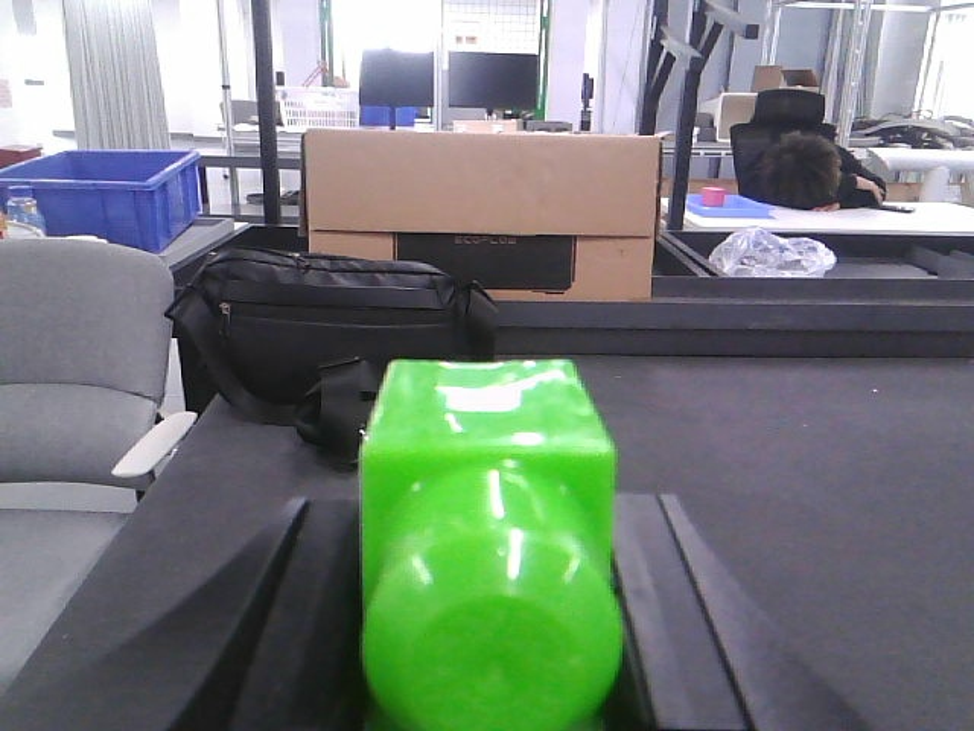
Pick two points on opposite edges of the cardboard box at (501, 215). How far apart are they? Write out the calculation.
Physical size ≈ 45.1 cm
Edge pixels: (304, 211), (656, 219)
Size in pixels = √((656 − 304)² + (219 − 211)²) = 352 px
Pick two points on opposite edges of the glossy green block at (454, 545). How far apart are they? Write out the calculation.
Physical size ≈ 2.8 cm
Edge pixels: (363, 547), (611, 544)
Size in pixels = √((611 − 363)² + (547 − 544)²) = 248 px
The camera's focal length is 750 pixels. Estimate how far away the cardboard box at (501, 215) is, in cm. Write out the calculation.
Distance from the camera = focal length × physical size / size in pixels = 750 × 45.1 / 352 = 96.1 cm
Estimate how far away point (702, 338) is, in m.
1.00
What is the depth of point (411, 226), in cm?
95.9
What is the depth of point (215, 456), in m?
0.74
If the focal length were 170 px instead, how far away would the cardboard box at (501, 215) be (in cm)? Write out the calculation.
Distance from the camera = focal length × physical size / size in pixels = 170 × 45.1 / 352 = 21.8 cm
